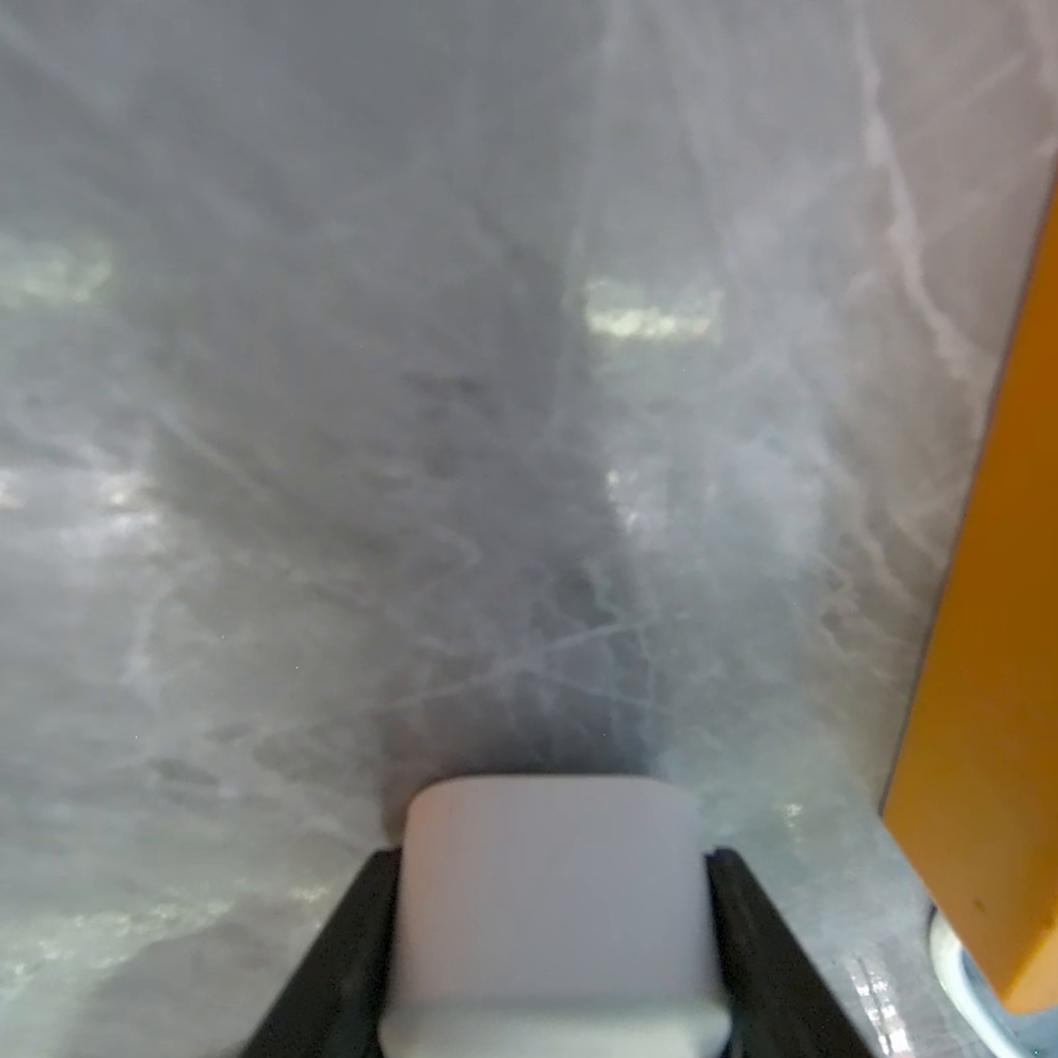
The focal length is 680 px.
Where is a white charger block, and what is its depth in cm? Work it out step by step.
Pixel: (555, 1007)
Endpoints: (393, 947), (715, 947)
Apparent span = 715 - 393 = 322 px
Actual span ~ 3.6 cm
Distance = focal length * actual span / apparent span = 680 * 3.6 / 322 = 7.6 cm
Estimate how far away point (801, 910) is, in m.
0.147
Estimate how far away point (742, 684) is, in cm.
9.7
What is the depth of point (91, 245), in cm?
4.9
